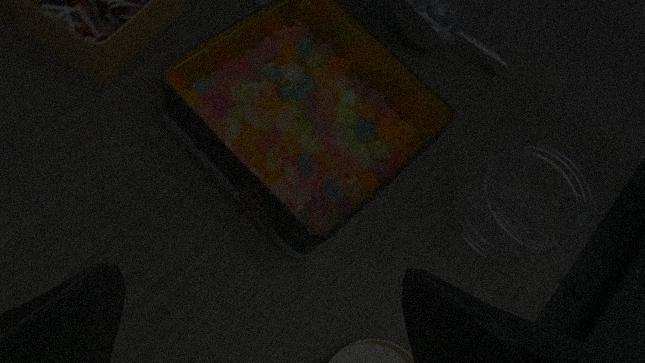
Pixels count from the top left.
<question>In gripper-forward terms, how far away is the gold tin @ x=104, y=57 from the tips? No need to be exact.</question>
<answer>Close to 0.24m.</answer>
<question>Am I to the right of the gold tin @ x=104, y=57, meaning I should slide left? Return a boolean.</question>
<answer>true</answer>
